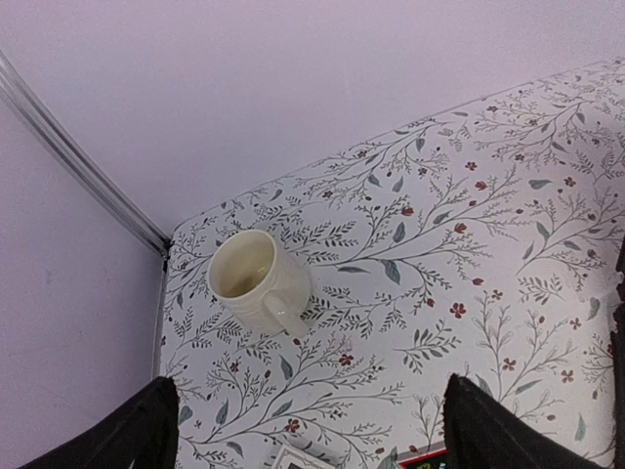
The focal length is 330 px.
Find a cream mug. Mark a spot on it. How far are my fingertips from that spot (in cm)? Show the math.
Where the fingertips would meet: pixel (310, 398), depth ≈ 9.4 cm
Cream mug: pixel (246, 277), depth ≈ 41.2 cm
Forward = object depth − fingertip depth = 41.2 − 9.4 = 31.8 cm
Right of the fingertips ≈ -8.0 cm
Down from the fingertips ≈ 0.8 cm
Total distance = √(forward² + right² + down²) = √(31.8² + (-8.0)² + 0.8²) = 32.8 cm
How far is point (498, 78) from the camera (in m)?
0.471
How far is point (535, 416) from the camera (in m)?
0.219
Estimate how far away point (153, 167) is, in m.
0.502
